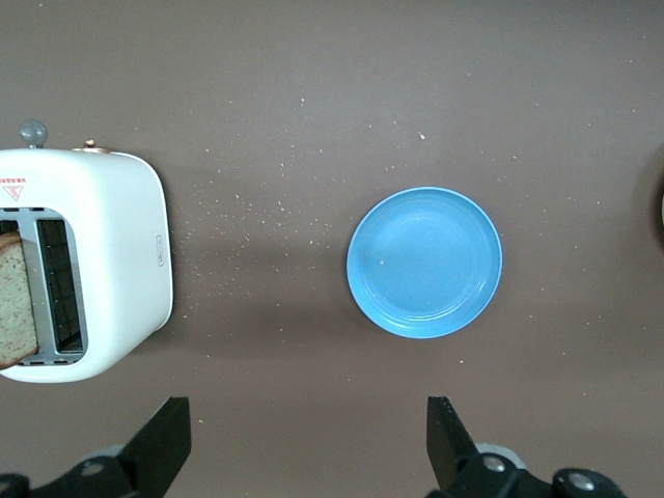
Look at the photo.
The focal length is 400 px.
<question>What advance is still needed to bring the fingertips level with the bread slice in centimetres?</question>
<answer>18.7 cm.</answer>
<question>Compared with the jaws, is the bread slice on the left or the right?</question>
<answer>Left.</answer>
